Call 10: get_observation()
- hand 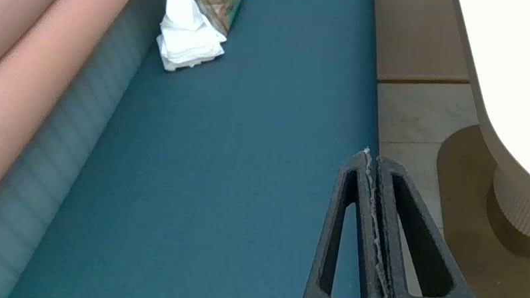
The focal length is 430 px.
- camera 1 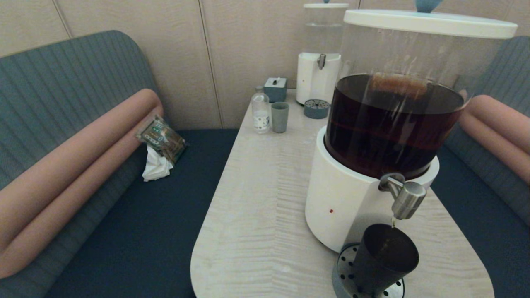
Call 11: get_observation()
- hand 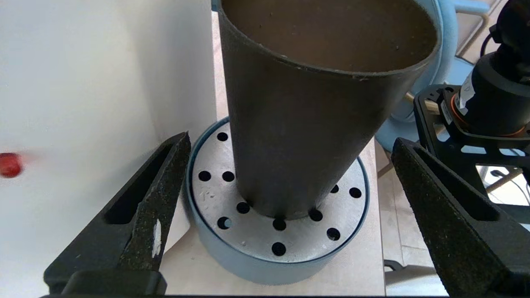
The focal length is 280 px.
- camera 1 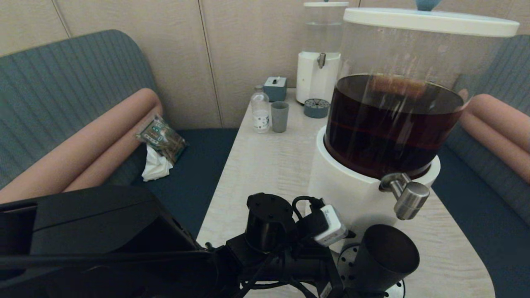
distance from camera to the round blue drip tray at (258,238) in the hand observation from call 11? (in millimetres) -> Approximately 156 millimetres.
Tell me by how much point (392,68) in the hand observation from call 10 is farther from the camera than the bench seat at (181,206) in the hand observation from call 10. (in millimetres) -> 823 millimetres.
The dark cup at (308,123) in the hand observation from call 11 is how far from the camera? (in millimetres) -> Roughly 90 millimetres from the viewpoint.
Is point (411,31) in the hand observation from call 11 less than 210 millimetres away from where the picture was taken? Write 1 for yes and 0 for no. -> 1
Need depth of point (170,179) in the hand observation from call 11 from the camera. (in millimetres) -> 103 millimetres.
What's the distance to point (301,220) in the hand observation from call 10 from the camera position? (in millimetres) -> Approximately 611 millimetres.
